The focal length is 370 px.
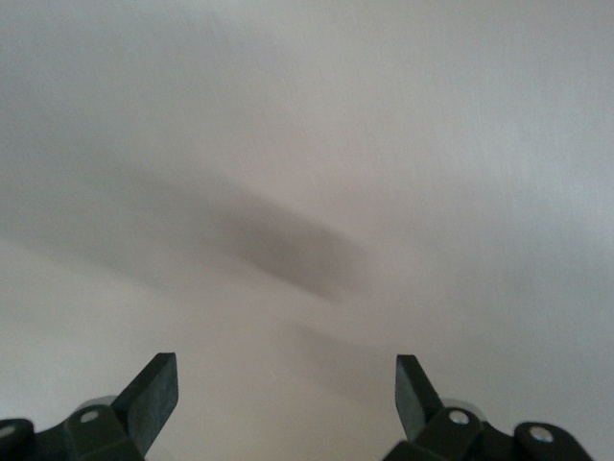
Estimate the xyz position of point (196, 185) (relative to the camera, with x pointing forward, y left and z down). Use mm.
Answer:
(195, 60, -26)

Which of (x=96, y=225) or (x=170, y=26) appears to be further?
(x=96, y=225)

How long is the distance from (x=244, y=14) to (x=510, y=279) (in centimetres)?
18.6

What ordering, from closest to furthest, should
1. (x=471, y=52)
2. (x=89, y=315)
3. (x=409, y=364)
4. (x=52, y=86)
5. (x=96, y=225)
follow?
(x=409, y=364) < (x=471, y=52) < (x=52, y=86) < (x=96, y=225) < (x=89, y=315)

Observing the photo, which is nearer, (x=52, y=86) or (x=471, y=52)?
(x=471, y=52)

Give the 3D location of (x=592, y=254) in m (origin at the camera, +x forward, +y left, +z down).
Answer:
(0.188, -0.144, 0.010)

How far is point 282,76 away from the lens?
0.173 m

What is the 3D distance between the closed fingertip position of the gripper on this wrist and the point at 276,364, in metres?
0.068

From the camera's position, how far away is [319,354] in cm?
22.4

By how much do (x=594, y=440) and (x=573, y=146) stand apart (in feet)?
0.604

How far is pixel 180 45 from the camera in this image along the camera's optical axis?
0.172m

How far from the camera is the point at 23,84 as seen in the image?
7.28 inches

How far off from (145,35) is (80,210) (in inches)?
3.96

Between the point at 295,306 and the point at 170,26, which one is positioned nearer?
the point at 170,26

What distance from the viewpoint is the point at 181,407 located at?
0.249 meters

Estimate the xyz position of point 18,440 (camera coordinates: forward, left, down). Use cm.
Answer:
(9.4, 7.4, 5.2)

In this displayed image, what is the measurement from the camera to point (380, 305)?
0.209 m

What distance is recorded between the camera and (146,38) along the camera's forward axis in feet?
0.567

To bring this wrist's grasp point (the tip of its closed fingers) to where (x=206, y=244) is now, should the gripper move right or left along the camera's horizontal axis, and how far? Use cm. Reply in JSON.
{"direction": "left", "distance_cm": 4.7}

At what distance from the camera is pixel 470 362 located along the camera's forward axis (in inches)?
8.53

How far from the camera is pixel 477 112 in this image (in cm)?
17.1

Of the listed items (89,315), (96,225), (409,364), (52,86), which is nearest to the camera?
(409,364)

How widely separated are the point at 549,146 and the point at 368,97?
88 millimetres

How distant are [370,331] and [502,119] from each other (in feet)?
0.426

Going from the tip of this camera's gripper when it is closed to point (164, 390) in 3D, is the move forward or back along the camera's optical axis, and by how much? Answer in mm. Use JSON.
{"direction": "back", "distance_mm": 27}

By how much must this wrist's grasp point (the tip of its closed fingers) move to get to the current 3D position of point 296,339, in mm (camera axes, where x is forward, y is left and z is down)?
(57, -3, 0)

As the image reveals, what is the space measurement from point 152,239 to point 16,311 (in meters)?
0.111
